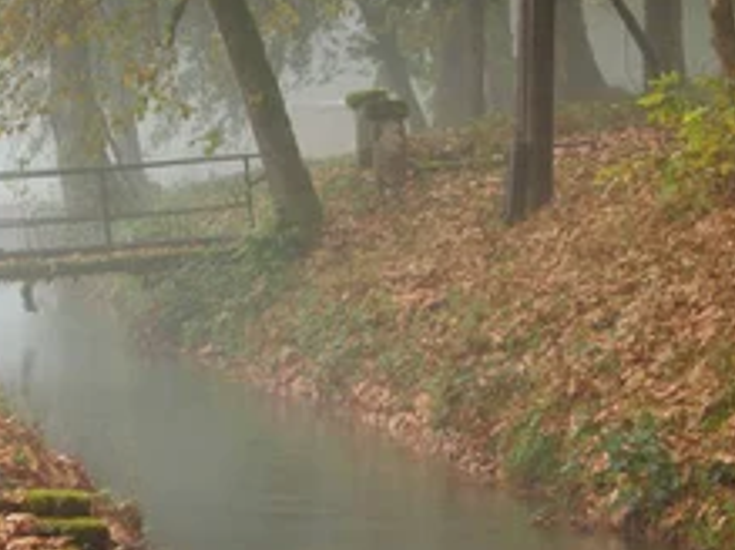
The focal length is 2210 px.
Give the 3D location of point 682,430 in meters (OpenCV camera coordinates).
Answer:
(2.47, 1.23, 17.56)

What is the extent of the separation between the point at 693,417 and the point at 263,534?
11.8 feet

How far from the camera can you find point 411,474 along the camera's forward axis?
21.2 metres

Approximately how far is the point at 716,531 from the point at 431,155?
54.6 ft

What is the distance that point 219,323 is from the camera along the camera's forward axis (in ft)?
104

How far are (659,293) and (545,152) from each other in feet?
19.8

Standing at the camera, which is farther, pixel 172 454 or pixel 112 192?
pixel 112 192

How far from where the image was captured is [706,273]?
20365 millimetres

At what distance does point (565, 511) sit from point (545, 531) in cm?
62

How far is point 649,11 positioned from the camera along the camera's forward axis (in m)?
33.2

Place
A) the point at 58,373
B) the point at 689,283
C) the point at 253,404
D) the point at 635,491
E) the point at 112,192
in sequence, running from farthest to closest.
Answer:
the point at 112,192, the point at 58,373, the point at 253,404, the point at 689,283, the point at 635,491

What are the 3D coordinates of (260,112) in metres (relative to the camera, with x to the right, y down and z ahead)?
(-1.48, -2.24, 30.62)

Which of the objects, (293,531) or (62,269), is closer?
(293,531)

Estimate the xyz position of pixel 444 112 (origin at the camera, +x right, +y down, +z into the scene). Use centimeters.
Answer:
(142, -301, 4157)

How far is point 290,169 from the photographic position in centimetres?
3132

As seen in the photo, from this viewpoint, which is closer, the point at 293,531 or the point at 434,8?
the point at 293,531

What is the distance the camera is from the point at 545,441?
64.6 ft

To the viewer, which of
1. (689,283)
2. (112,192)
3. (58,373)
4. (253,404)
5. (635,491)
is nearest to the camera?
(635,491)

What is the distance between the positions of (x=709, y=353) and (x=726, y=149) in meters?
3.74

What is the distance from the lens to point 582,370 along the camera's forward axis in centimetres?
2028

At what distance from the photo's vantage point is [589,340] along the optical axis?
20.9m

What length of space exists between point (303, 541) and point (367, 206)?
14.1 m

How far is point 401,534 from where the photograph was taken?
1779 centimetres
